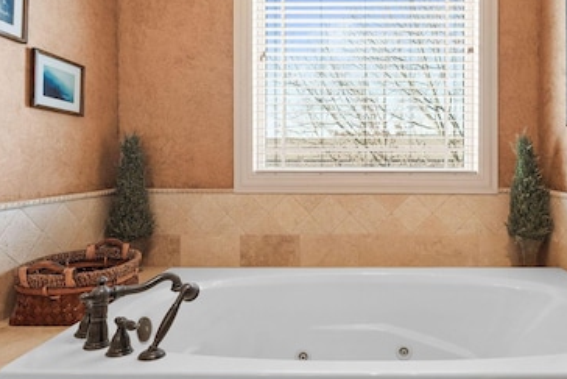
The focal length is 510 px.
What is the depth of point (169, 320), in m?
1.301
